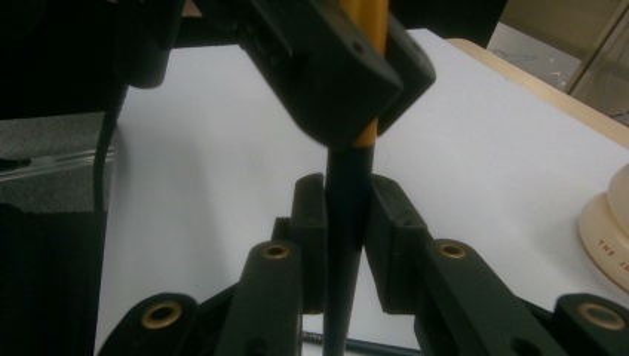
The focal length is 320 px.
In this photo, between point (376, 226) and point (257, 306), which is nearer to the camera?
point (257, 306)

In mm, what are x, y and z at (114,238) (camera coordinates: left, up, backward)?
(140, -42, -226)

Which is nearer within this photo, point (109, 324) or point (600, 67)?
point (109, 324)

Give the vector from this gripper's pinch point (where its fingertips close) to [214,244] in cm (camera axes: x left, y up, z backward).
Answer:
(7.9, -3.8, -11.5)

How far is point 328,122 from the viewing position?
7.4 centimetres

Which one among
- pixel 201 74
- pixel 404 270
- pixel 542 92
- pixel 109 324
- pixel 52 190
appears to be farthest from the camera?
pixel 52 190

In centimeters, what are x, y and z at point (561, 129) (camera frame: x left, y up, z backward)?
(-28.3, 5.6, -36.3)

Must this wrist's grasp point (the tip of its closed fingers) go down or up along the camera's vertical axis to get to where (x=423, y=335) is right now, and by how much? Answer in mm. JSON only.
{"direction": "down", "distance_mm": 26}

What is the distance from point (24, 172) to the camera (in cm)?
124.4

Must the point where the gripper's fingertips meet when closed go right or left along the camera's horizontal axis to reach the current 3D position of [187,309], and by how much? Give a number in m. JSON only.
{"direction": "left", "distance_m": 0.032}

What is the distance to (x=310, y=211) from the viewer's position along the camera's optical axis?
8.0 centimetres

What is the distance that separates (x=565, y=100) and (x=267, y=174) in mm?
453

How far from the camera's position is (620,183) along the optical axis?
0.215 meters

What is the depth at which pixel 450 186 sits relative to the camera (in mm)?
284

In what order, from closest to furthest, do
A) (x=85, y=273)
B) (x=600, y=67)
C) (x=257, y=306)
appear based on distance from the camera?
(x=257, y=306) → (x=85, y=273) → (x=600, y=67)

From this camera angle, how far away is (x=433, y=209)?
0.263 meters

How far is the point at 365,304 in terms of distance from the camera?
0.659 feet

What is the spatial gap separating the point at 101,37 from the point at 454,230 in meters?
1.380

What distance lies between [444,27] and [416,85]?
1.386 m

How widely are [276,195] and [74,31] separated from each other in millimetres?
1266

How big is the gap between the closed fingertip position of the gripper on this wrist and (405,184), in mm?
185

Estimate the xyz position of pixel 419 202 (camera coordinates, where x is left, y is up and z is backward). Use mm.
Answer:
(-88, -19, -268)

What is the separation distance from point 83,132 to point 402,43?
1741mm

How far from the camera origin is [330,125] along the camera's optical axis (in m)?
0.074

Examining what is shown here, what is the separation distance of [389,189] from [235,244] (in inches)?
6.50

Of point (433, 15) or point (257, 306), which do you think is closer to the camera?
point (257, 306)

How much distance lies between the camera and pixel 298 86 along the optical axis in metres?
0.074
